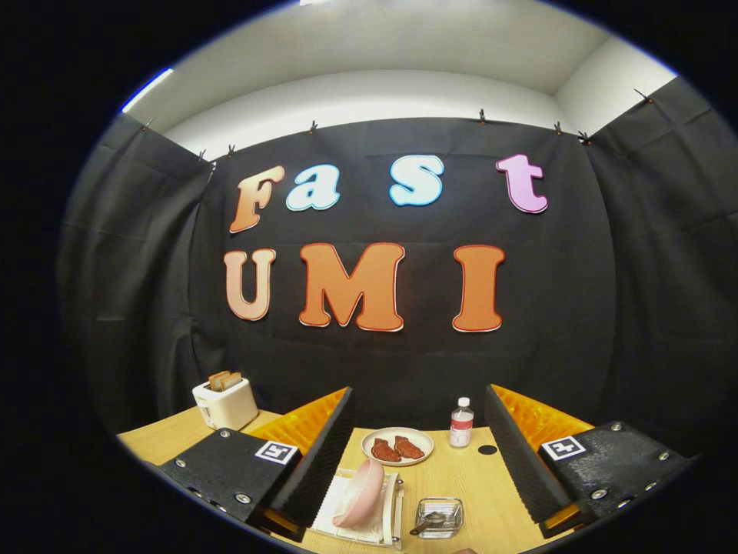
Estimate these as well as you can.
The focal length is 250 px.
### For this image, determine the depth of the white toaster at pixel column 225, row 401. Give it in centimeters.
Depth: 53.8 cm.

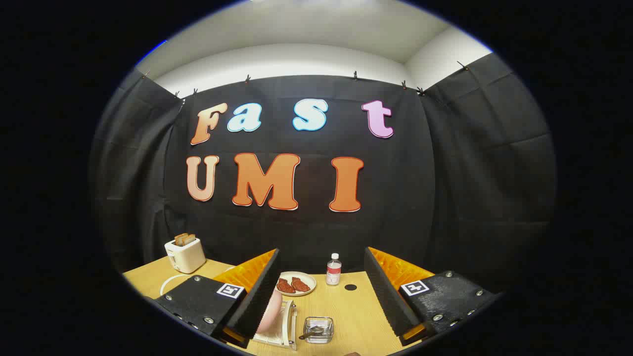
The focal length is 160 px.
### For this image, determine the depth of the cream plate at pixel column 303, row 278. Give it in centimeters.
Depth: 61.7 cm.

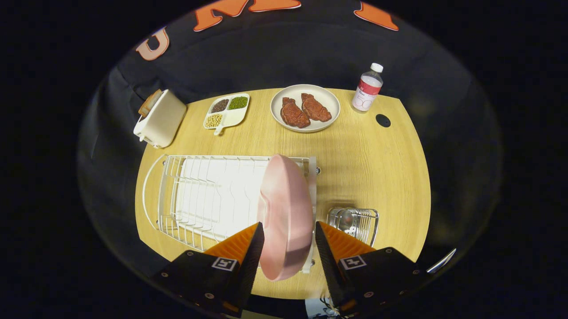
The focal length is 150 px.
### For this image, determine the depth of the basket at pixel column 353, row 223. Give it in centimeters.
Depth: 24.8 cm.

